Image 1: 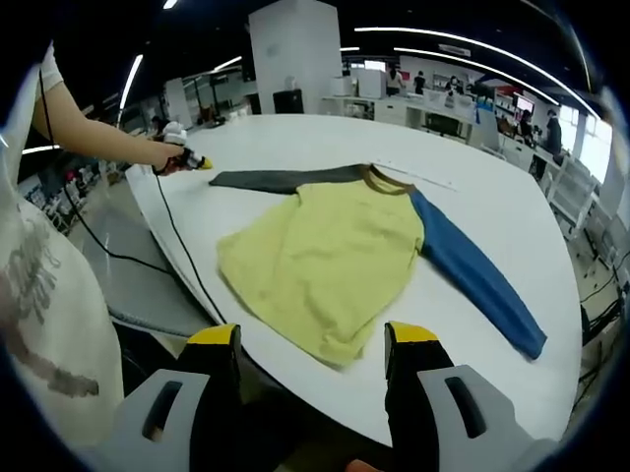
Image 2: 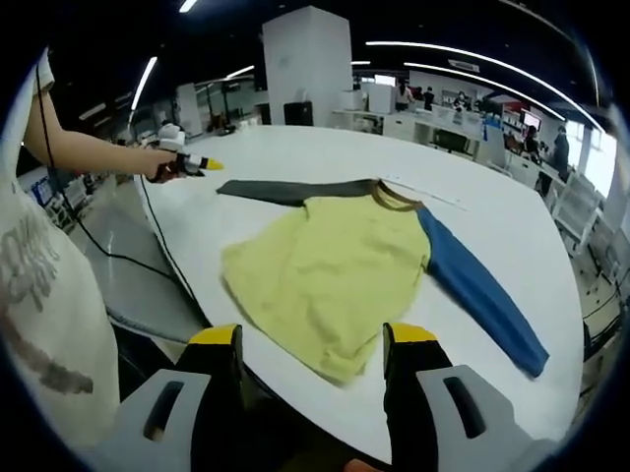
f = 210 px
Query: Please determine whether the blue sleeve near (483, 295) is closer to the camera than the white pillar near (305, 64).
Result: yes
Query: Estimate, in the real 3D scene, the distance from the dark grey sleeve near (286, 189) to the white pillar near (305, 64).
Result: 289.9 centimeters
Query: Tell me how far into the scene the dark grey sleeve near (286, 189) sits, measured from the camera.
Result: 55.4 centimeters
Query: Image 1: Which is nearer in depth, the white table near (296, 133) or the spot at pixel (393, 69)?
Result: the white table near (296, 133)
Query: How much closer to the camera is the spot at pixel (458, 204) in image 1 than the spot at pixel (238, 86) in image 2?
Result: 440.3 centimeters
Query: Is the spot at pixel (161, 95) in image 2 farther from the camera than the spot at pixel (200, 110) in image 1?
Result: no
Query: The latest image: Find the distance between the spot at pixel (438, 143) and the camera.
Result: 256.1 centimeters
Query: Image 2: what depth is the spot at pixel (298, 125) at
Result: 262.9 centimeters
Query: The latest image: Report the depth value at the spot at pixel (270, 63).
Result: 249.8 centimeters
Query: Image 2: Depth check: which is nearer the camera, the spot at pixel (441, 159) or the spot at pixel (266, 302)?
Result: the spot at pixel (266, 302)
